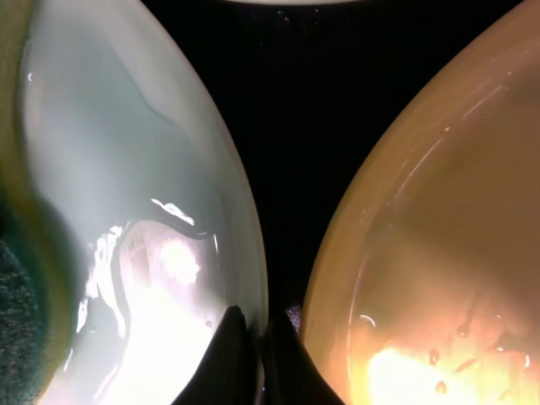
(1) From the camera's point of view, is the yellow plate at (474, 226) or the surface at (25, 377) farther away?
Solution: surface at (25, 377)
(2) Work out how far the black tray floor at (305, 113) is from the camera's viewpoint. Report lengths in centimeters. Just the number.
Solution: 9.0
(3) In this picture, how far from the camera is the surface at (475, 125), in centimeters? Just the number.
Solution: 8.9
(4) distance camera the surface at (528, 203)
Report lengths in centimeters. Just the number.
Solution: 9.2
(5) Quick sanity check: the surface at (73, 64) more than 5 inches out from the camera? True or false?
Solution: false
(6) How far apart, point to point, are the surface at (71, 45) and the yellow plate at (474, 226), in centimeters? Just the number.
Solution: 11.3
